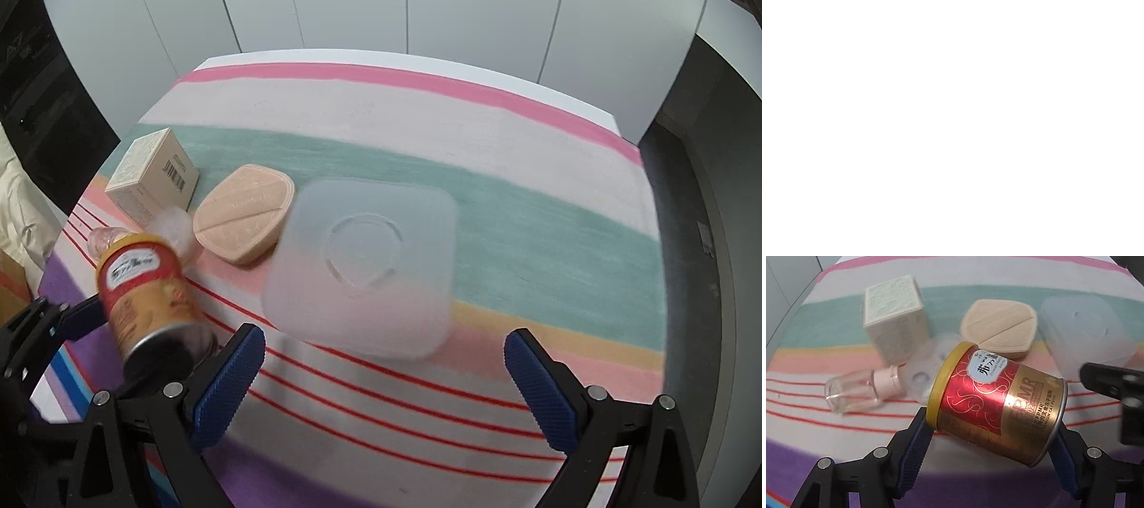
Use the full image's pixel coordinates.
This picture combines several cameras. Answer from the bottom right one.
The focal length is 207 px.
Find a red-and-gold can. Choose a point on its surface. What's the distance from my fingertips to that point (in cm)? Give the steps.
Where the fingertips would meet: pixel (985, 413), depth: about 13.1 cm
Red-and-gold can: pixel (999, 401), depth: about 9.4 cm
Ahead = object depth - fingertip depth = 9.4 - 13.1 = -3.7 cm
Right of the fingertips: about 0.6 cm
Down from the fingertips: about -1.5 cm
Total distance = sqrt(ahead^2 + right^2 + down^2) = sqrt((-3.7)^2 + 0.6^2 + (-1.5)^2) = 4.0 cm
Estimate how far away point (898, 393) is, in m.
0.140
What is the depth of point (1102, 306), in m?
0.182
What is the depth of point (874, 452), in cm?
7.2
